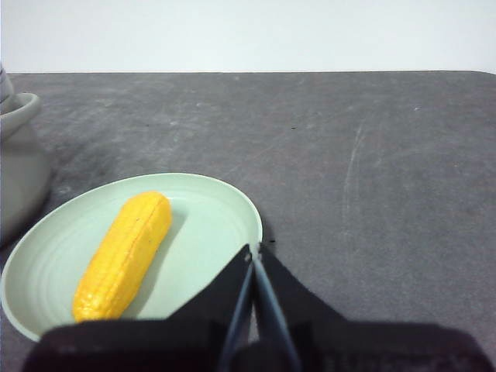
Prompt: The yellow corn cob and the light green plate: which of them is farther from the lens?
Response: The light green plate.

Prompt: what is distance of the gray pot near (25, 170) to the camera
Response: 312 mm.

